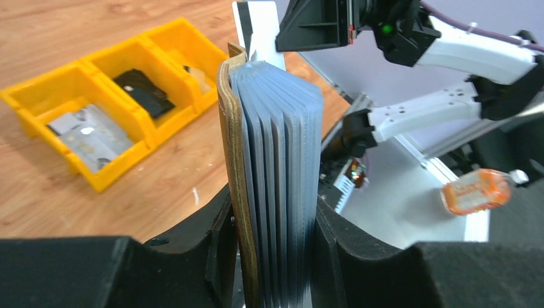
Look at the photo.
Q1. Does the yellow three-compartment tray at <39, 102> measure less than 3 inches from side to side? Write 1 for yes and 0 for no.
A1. 0

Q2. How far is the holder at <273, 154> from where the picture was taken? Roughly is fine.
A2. ~3 inches

